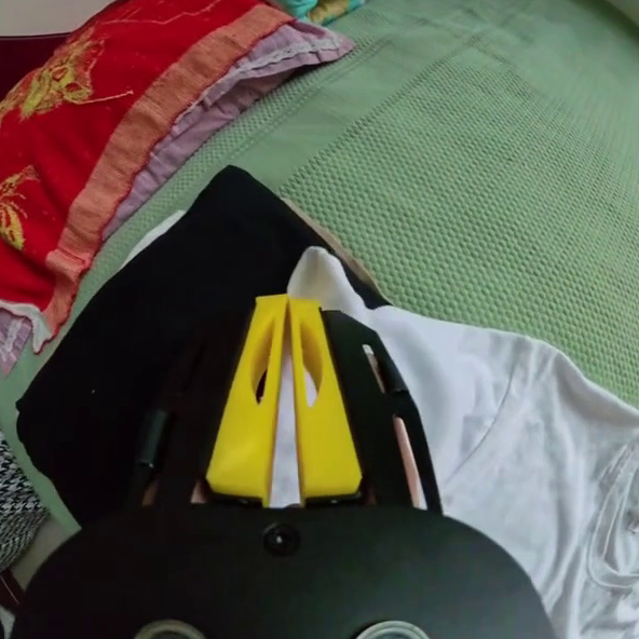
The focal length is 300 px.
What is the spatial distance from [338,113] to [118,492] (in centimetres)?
44.8

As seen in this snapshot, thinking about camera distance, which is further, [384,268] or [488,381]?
[384,268]

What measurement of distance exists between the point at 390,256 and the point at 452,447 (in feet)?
0.55

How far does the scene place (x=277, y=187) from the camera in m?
0.30

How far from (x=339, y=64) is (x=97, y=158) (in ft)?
1.10

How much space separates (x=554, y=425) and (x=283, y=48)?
49.5 cm

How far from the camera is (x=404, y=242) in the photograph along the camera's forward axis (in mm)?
269

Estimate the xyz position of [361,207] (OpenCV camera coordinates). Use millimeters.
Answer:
(42, -108, 281)

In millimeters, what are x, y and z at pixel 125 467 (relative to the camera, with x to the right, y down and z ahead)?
(-153, 121, 194)

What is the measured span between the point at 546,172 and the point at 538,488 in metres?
0.32

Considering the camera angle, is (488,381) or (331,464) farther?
(488,381)

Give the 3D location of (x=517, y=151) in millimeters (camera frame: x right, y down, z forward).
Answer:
(227, -184, 267)

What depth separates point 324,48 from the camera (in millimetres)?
301

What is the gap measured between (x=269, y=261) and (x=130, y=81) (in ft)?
0.98

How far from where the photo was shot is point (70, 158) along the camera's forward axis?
0.824ft

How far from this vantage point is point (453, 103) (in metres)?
0.29

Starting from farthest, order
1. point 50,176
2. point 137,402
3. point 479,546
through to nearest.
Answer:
1. point 50,176
2. point 137,402
3. point 479,546

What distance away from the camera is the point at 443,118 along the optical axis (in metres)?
0.29

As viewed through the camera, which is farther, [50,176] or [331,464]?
[50,176]

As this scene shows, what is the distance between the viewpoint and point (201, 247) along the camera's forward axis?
197 mm

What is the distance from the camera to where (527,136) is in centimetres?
26.9

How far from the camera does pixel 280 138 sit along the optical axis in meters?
0.31

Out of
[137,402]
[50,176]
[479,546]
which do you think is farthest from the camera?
[50,176]
